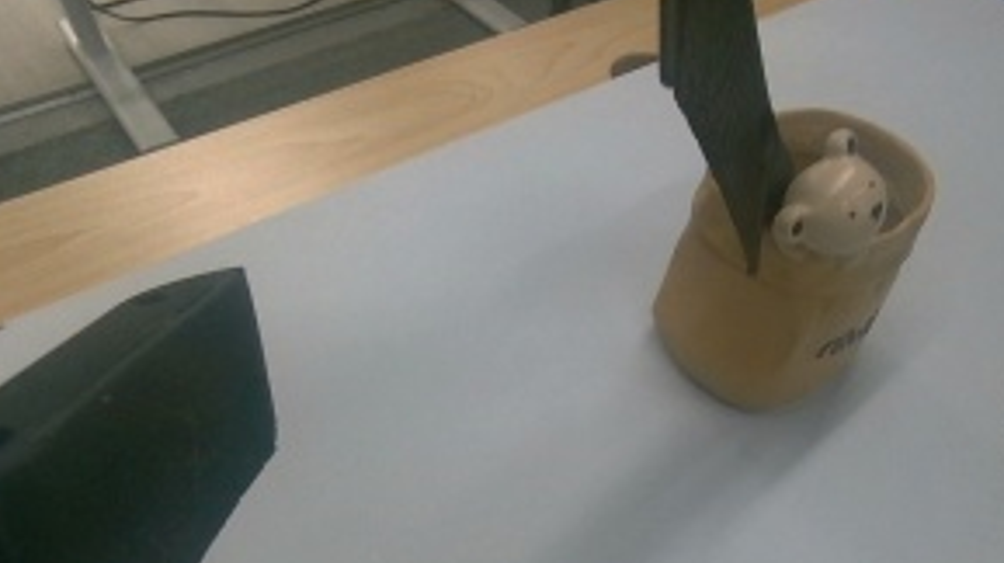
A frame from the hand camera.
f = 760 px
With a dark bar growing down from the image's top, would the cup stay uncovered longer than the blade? Yes.
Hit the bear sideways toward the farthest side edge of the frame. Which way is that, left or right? Left.
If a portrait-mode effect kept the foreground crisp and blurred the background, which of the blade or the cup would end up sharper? The blade.
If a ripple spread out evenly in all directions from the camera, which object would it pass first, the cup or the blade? The blade.
